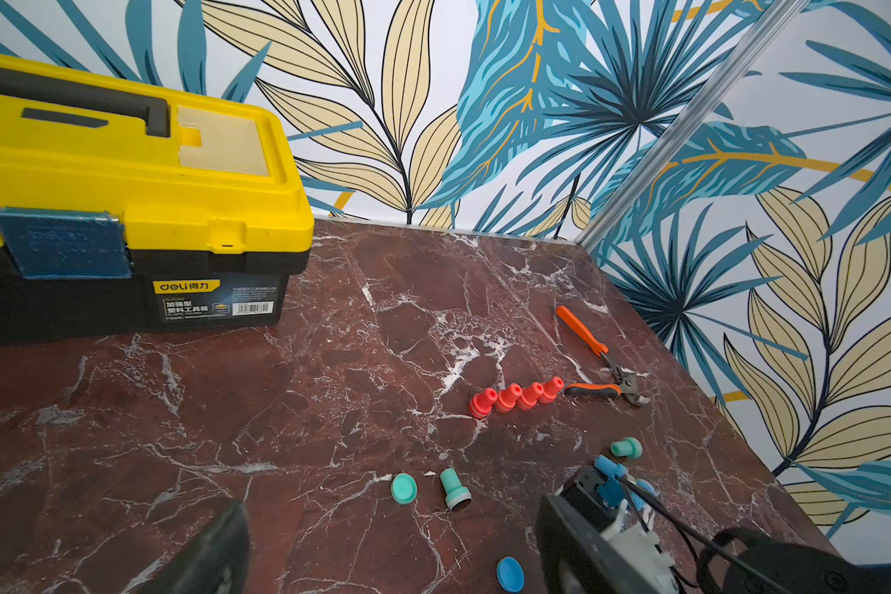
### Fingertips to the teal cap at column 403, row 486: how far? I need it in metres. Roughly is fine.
0.29

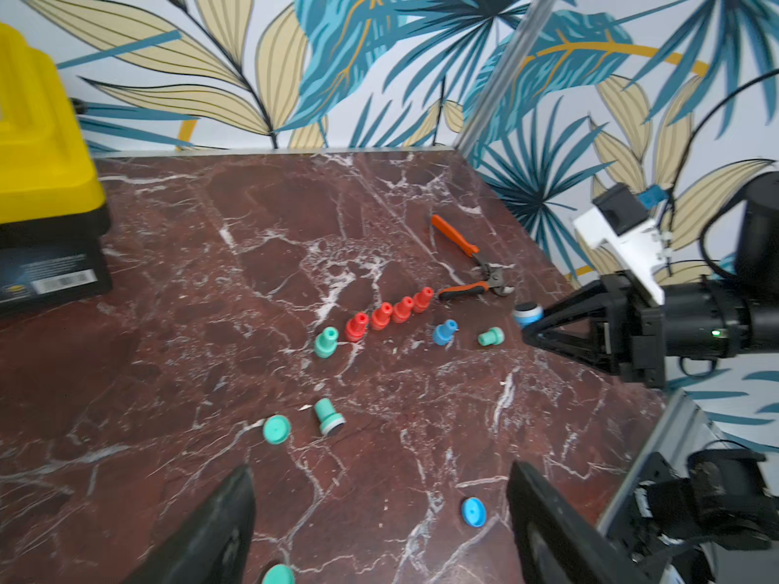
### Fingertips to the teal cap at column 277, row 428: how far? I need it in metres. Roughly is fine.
0.29

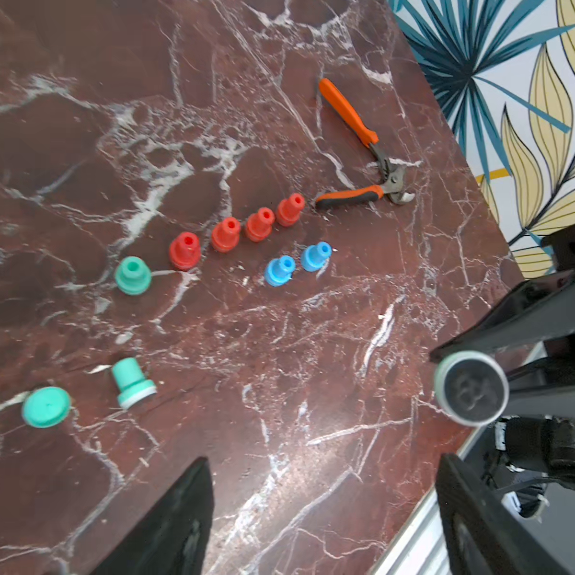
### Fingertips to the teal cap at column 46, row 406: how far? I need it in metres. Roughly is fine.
0.25

